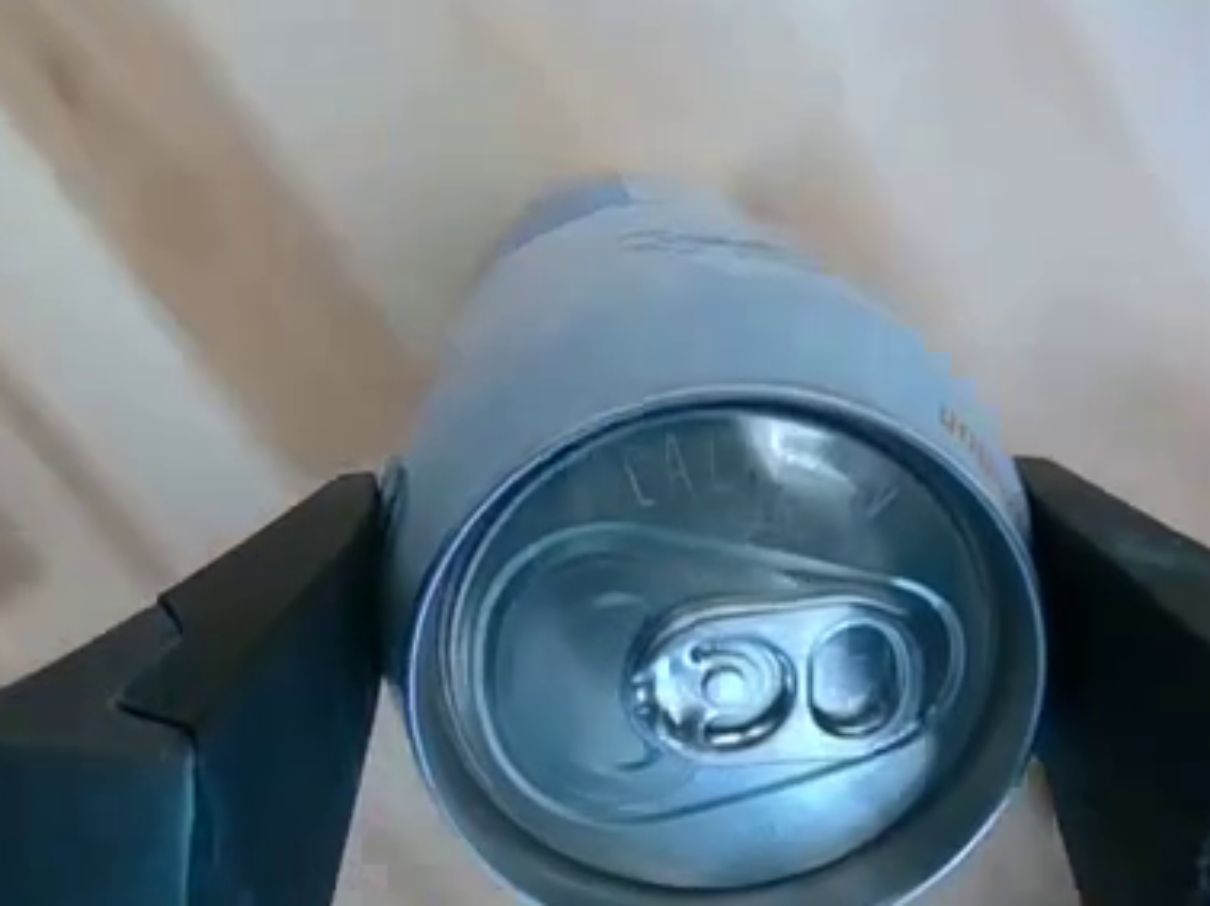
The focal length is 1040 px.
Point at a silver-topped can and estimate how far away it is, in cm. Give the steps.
Pixel: (715, 638)
Edges: (393, 541), (1030, 554)
Size in pixels = √((1030 - 393)² + (554 - 541)²) = 637 px
Real size ≈ 5.3 cm
Distance from the camera = focal length · real size / size in pixels = 1040 · 5.3 / 637 = 8.7 cm
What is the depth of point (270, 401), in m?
0.211
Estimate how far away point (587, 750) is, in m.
0.091
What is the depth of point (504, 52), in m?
0.190
